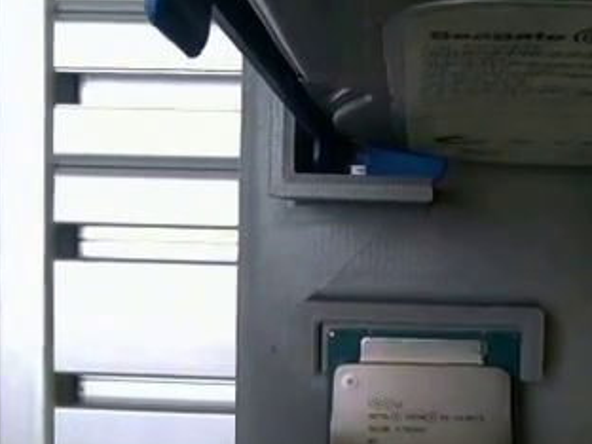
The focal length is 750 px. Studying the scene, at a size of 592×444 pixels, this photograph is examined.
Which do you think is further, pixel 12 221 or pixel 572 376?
pixel 12 221

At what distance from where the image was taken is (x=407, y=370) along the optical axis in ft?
0.55

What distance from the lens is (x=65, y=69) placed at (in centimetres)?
20.2

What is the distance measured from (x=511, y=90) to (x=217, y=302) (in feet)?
0.39

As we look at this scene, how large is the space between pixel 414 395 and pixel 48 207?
0.347 feet

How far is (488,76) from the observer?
8.7 centimetres

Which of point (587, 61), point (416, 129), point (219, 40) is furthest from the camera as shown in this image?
point (219, 40)

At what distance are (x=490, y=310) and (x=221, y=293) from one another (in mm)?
69

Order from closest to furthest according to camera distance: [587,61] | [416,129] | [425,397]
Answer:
1. [587,61]
2. [416,129]
3. [425,397]

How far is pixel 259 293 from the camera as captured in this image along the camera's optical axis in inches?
7.34

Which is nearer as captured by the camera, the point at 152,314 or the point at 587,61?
the point at 587,61

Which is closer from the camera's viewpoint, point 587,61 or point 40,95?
point 587,61

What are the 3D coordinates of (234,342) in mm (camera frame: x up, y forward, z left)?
(-31, 193, 15)

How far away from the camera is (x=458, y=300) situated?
0.589ft

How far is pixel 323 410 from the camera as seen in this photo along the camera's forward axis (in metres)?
0.18

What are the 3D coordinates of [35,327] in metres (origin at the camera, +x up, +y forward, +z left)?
(-0.028, 0.202, 0.067)

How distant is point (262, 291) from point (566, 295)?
7.5 cm

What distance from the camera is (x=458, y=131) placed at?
5.02 inches

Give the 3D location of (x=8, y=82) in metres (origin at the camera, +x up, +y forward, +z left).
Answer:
(0.036, 0.204, 0.073)

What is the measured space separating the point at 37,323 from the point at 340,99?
0.413ft

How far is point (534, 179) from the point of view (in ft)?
0.58

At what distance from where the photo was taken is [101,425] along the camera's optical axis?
200 mm

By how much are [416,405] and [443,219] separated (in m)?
0.04
